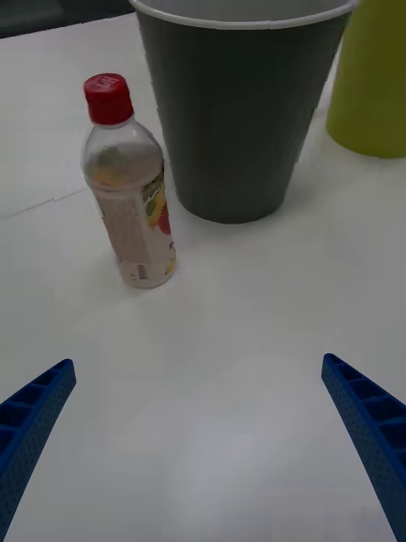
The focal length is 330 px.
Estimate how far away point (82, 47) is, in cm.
74.5
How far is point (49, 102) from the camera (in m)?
0.609
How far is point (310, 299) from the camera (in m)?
0.361
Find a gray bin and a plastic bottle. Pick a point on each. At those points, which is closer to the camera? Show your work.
Gray bin: pixel (238, 109), depth ≈ 29.5 cm
Plastic bottle: pixel (129, 188), depth ≈ 26.1 cm
Compare the depths: 26.1 < 29.5
Closer: plastic bottle
